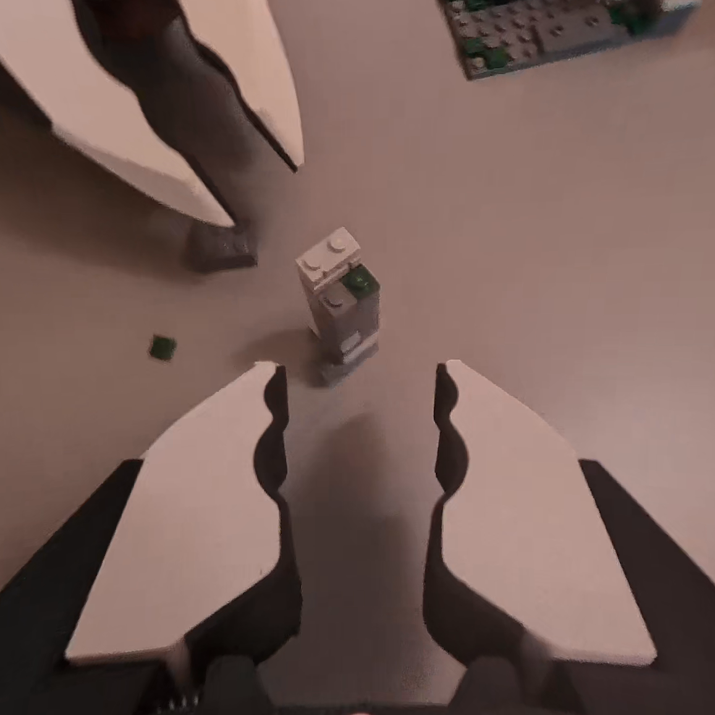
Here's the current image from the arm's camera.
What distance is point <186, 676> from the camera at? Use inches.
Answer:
Approximately 2.4 inches.
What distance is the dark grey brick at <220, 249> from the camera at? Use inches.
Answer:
Approximately 7.8 inches.
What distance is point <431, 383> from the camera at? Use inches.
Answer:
Approximately 7.5 inches.
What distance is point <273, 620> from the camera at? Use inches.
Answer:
Approximately 2.7 inches.
